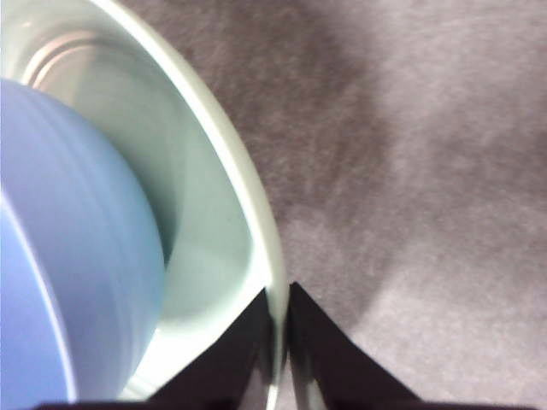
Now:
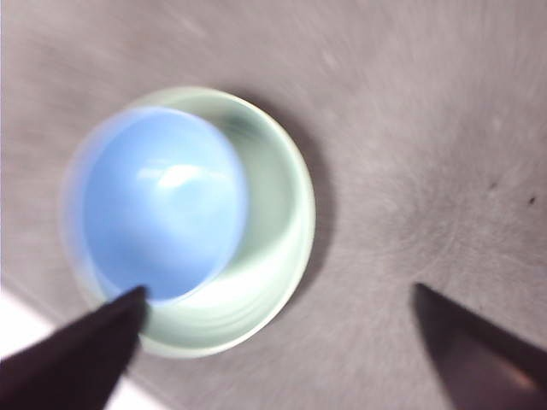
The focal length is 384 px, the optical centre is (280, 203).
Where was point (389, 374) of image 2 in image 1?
out of view
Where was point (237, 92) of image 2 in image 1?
out of view
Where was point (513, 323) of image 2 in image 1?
out of view
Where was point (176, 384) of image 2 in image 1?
out of view
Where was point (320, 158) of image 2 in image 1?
[375, 111]
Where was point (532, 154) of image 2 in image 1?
out of view
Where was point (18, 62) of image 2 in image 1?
out of view
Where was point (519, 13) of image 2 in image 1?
out of view
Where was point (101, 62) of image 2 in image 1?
out of view
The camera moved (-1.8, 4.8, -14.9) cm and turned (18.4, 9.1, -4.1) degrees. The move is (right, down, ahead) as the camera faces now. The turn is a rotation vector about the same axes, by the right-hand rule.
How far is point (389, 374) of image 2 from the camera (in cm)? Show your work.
Match in image 1: out of view, so can't triangulate
Depth ≈ 25.9 cm
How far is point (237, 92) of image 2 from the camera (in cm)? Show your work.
Match in image 1: out of view, so can't triangulate
Depth ≈ 31.2 cm
